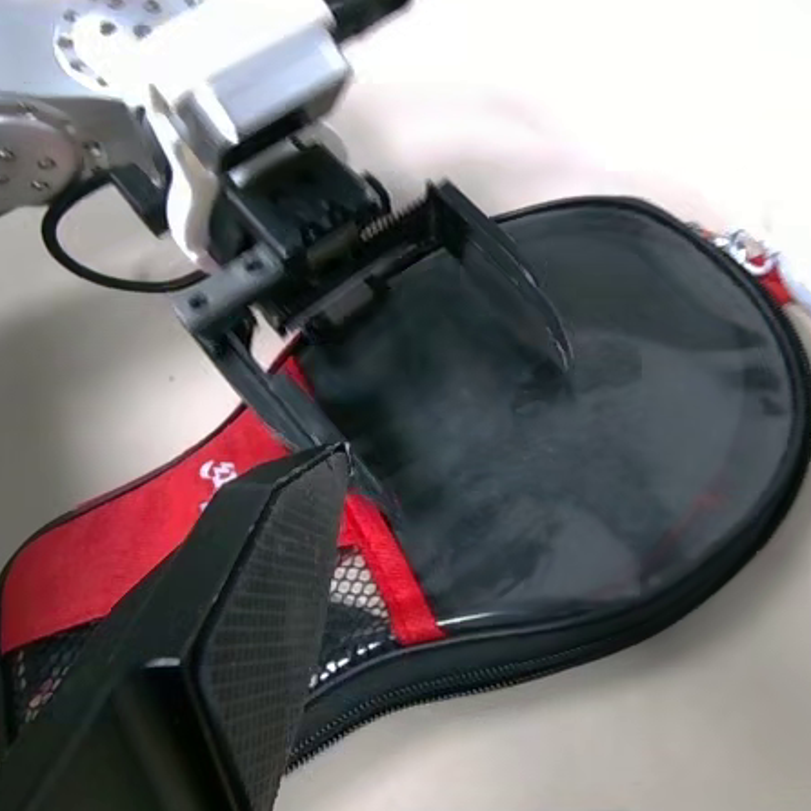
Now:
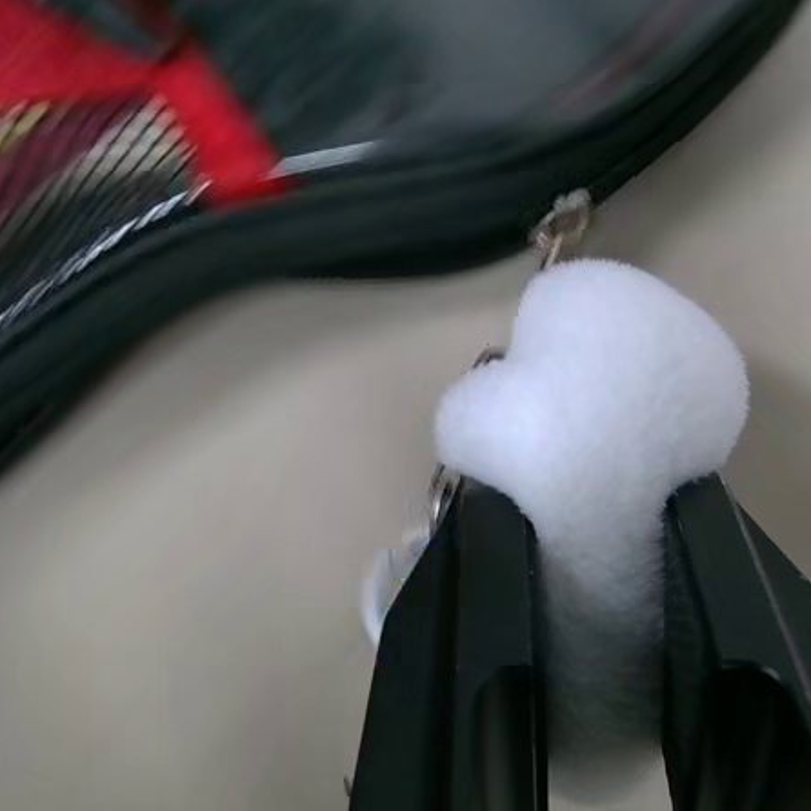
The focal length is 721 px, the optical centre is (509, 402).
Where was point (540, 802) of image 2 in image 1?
on the gripper
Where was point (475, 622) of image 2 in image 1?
on the gripper
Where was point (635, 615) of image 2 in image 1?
out of view
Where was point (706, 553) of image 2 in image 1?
on the gripper
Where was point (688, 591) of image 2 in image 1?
on the gripper
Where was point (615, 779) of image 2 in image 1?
out of view
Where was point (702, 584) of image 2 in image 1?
on the gripper
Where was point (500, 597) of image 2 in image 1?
on the gripper
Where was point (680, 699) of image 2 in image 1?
on the gripper
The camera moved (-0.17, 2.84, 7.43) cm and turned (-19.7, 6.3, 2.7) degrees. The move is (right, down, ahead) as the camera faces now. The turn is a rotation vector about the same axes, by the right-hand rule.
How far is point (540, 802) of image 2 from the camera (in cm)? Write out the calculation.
Match in image 1: it moves with the camera, so can't triangulate
Depth ~ 6.4 cm
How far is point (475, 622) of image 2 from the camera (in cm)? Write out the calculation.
Match in image 1: it moves with the camera, so can't triangulate
Depth ~ 6.1 cm
